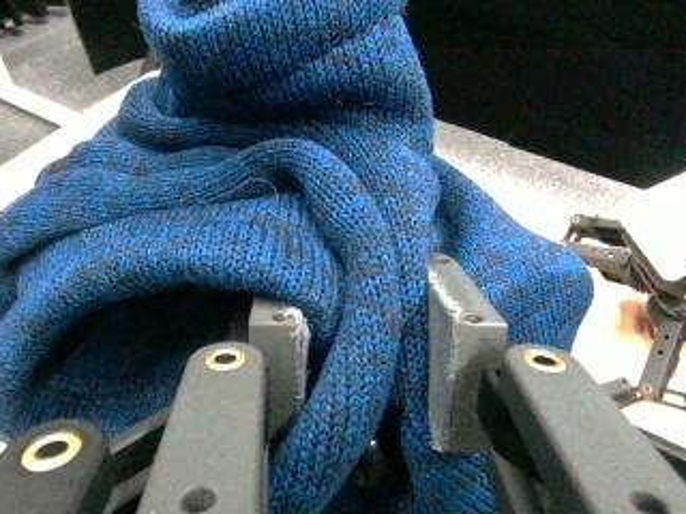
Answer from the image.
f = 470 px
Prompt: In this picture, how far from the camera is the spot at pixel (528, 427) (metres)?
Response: 0.063 metres from the camera.

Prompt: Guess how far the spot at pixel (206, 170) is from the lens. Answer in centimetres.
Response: The spot at pixel (206, 170) sits about 9.4 centimetres away.

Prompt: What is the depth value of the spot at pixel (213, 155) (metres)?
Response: 0.102 metres, roughly.

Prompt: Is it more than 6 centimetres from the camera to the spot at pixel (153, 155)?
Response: yes

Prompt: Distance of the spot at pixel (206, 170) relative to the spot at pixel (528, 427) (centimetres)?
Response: Roughly 7.3 centimetres in a straight line.

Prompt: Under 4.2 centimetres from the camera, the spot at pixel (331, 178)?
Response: no

